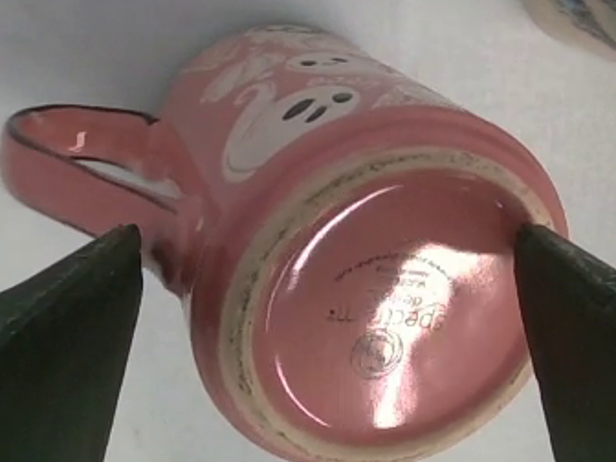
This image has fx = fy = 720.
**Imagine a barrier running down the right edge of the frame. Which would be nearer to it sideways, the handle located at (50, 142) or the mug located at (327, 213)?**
the mug

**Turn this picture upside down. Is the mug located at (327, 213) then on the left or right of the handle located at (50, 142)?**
left

